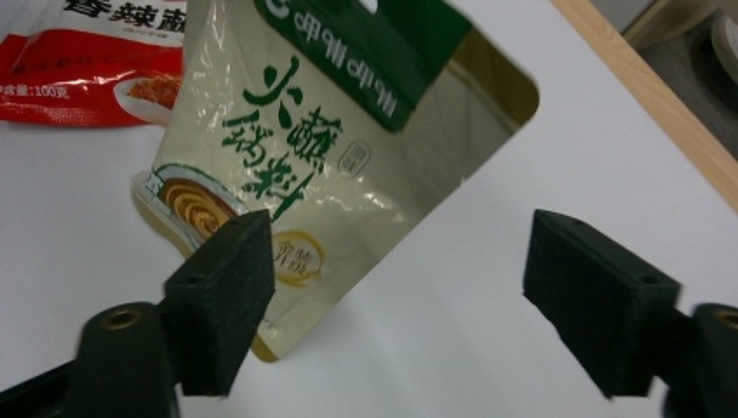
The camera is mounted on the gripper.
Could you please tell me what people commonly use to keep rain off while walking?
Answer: An umbrella
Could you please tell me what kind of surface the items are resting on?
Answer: A smooth white tabletop
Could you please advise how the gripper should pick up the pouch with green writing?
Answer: Grip it gently and avoid squeezing hard, as the soft packaging could burst or slip.
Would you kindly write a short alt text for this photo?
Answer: Two food packets with Chinese writing lie on a pale surface in front of an open black gripper.
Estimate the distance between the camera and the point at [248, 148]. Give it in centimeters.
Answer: approx. 15.8 centimetres
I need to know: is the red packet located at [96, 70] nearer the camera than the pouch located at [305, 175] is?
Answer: no
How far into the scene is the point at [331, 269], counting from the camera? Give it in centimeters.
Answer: approx. 16.7 centimetres
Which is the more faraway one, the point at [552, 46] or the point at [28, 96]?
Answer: the point at [552, 46]
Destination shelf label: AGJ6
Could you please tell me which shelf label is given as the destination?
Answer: The destination shelf label is AGJ6.
